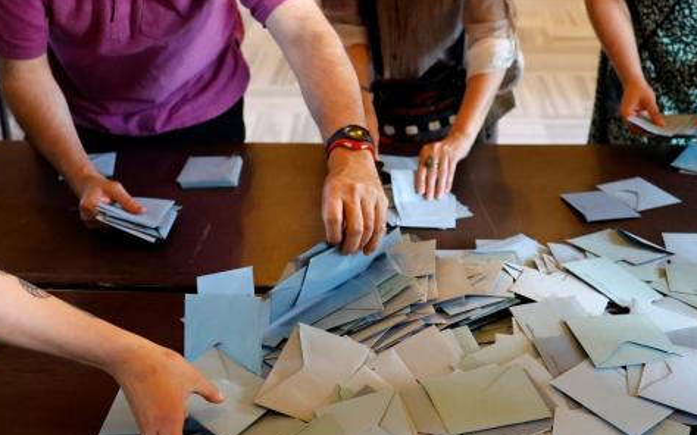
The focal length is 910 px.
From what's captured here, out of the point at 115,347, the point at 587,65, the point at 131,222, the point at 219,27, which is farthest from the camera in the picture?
the point at 587,65

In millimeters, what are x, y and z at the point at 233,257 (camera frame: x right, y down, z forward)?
(-181, 62, 1484)

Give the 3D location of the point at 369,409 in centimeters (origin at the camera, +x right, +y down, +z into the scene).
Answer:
(3, 22, 110)

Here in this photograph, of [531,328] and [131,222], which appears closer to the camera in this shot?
[531,328]

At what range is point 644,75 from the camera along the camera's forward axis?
6.55ft

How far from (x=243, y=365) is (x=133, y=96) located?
2.75ft

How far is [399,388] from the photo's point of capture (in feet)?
3.75

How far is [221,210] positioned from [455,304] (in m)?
0.53

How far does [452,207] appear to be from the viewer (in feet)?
5.24

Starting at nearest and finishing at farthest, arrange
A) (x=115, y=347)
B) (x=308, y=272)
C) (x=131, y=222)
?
(x=115, y=347)
(x=308, y=272)
(x=131, y=222)

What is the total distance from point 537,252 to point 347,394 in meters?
0.45

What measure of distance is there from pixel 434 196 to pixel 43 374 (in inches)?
28.4

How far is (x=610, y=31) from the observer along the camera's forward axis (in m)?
1.90

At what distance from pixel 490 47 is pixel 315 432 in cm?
110

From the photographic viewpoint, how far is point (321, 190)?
1694mm

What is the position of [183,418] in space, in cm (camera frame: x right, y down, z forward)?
(-18, 22, 105)

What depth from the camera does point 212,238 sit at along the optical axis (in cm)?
154

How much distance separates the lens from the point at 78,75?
1.84 m

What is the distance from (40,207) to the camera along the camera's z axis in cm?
167

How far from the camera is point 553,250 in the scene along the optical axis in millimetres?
1435

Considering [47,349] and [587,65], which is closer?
[47,349]

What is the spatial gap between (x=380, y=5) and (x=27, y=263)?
95cm

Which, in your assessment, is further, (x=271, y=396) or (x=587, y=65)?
(x=587, y=65)
